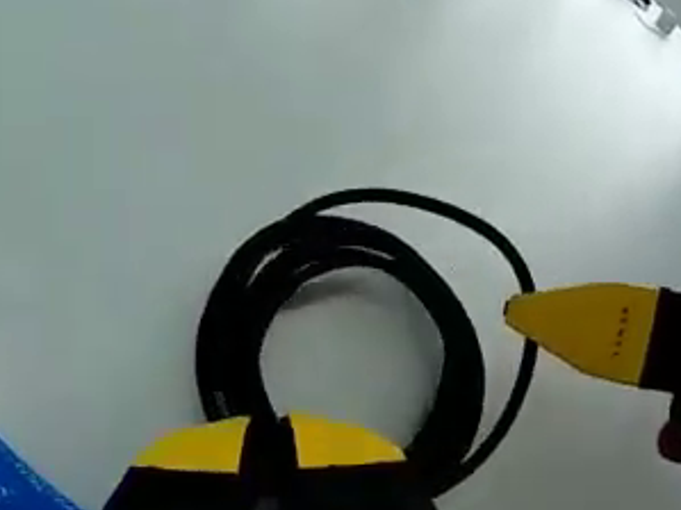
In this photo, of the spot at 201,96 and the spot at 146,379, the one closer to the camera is the spot at 146,379.
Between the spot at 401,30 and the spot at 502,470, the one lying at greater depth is the spot at 401,30.
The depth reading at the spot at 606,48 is 0.504 metres.
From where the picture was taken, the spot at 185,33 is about 0.216 metres away.
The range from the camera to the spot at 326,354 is 0.161 metres.
